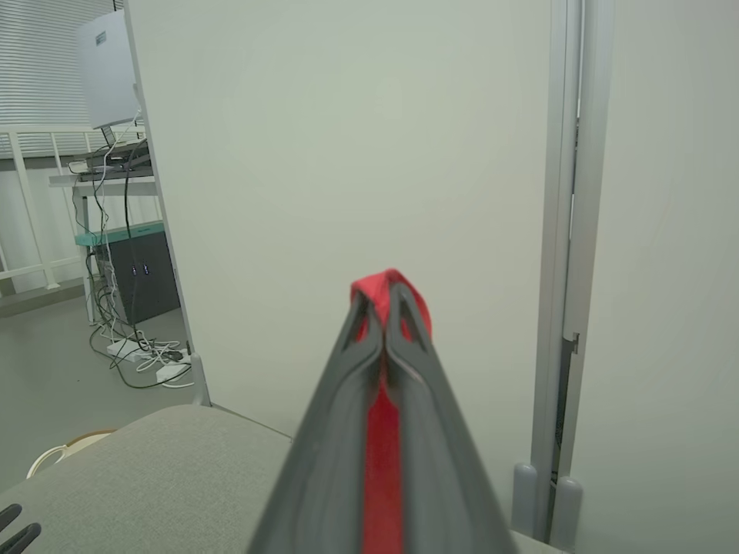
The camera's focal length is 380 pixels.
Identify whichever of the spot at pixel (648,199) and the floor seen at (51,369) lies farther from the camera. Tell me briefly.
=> The floor seen at (51,369) is deeper.
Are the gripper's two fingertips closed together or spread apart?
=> Closed together
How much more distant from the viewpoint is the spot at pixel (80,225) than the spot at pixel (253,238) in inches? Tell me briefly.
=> 40.2 in, approximately.
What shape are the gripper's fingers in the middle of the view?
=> Long and tapered, narrowing towards the tips
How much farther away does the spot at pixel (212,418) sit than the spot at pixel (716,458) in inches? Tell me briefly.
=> Close to 7.8 in.
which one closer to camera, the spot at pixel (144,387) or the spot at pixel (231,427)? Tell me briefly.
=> The nearer one is the spot at pixel (231,427).
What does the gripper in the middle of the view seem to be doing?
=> It seems to be holding up a piece of red fabric.
